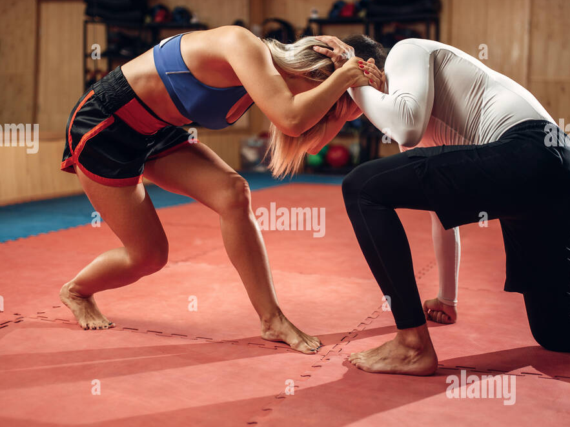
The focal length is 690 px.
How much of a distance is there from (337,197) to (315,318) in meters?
4.51

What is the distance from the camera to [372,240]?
2.11 m

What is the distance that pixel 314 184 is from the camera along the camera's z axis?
863 cm

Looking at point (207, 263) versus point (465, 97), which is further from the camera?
point (207, 263)

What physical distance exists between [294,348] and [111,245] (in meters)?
2.39

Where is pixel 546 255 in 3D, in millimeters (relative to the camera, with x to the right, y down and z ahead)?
(827, 134, 2175)

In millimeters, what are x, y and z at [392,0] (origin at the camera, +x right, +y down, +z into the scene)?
(1496, -2970, 9800)

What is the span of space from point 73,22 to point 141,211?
24.8 ft

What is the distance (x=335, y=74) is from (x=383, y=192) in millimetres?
417

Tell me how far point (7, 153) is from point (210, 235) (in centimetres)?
286

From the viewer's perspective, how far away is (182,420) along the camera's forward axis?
1.84m

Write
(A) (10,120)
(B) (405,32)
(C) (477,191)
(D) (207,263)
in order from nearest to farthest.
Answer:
(C) (477,191) → (D) (207,263) → (A) (10,120) → (B) (405,32)

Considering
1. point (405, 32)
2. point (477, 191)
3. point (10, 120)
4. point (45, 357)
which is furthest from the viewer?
point (405, 32)

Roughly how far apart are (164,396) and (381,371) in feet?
2.27

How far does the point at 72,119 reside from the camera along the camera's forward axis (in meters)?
2.50

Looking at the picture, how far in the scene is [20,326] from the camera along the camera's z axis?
2.71 meters

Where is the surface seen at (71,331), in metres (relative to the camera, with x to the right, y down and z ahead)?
(-0.82, 0.46, 2.66)

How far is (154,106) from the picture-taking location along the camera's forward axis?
2.40 meters

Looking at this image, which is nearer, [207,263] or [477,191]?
[477,191]

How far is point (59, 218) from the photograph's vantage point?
5.74 metres

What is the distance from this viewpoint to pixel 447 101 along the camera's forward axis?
7.42 feet

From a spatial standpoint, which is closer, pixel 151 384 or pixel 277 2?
pixel 151 384

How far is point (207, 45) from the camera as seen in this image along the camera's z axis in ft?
7.42
